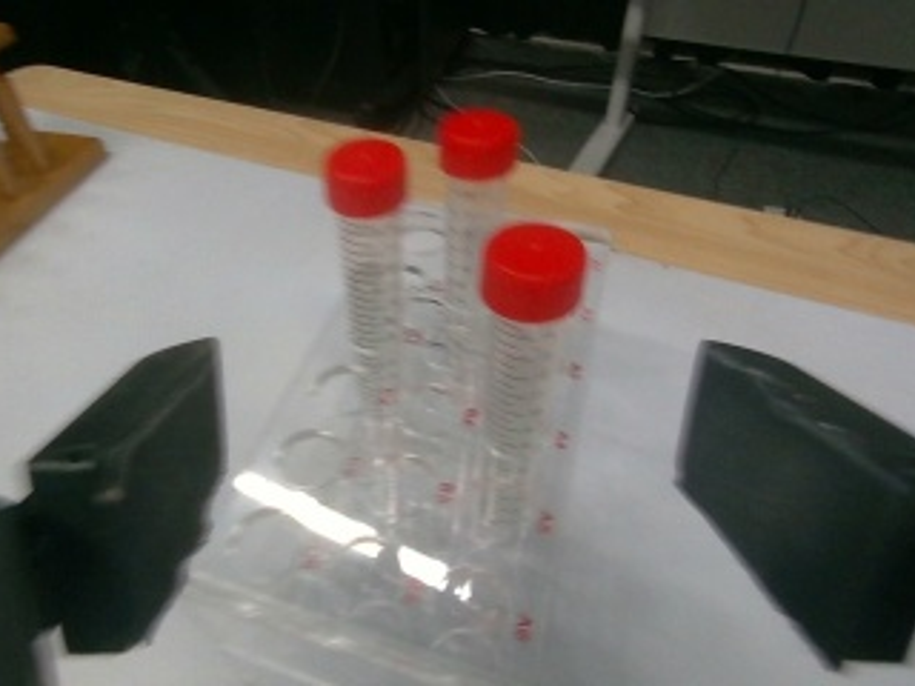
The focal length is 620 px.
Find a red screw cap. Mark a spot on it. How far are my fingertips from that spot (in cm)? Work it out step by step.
Where the fingertips would meet: at (439, 378), depth ≈ 11.2 cm
Red screw cap: at (478, 132), depth ≈ 15.6 cm
Ahead = object depth - fingertip depth = 15.6 - 11.2 = 4.4 cm
Right of the fingertips ≈ 1.3 cm
Down from the fingertips ≈ -5.9 cm
Distance = √(ahead² + right² + down²) = √(4.4² + 1.3² + (-5.9)²) = 7.5 cm
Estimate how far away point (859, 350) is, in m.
0.265
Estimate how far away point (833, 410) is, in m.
0.073
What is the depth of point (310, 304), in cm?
30.4
